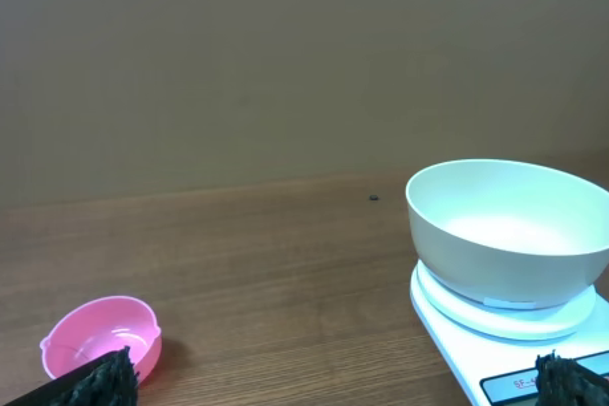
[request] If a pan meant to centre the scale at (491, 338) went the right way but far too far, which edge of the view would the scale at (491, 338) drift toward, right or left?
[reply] left
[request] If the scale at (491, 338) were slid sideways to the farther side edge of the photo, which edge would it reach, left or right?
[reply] left
